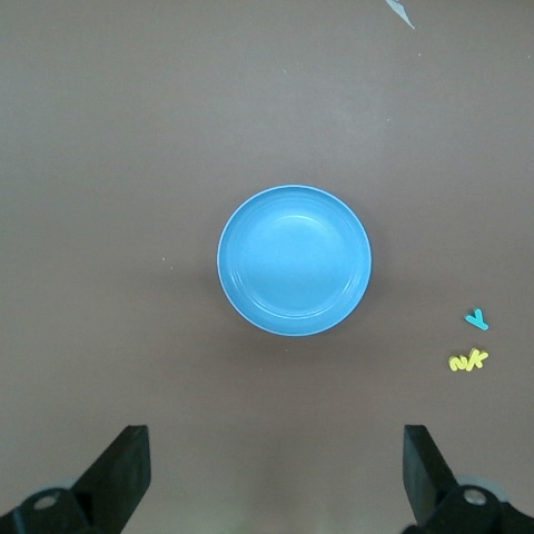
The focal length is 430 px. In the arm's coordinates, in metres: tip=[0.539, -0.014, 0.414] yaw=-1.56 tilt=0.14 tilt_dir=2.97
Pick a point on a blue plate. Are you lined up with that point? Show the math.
Blue plate: pixel (295, 247)
Spot straight below the gripper: (304, 247)
Error right in the picture ≈ -0.013 m
Error up in the picture ≈ 0.001 m
Picture right, in the arm's axes = (cos(yaw), sin(yaw)) = (cos(-1.56), sin(-1.56)) = (0.011, -1.000)
Picture up, in the arm's axes = (-sin(yaw), cos(yaw)) = (1.000, 0.011)
Move = error right × picture right + error up × picture up = -0.013 × (0.011, -1.000) + 0.001 × (1.000, 0.011) = (0.001, 0.013) m
Target = tip + move = (0.539, -0.014) + (0.001, 0.013) = (0.540, -0.001) m
Length of the move = √(0.001² + 0.013²) = 0.013 m
Lined up (within 0.02 m)? 0.013 < 0.02, so yes
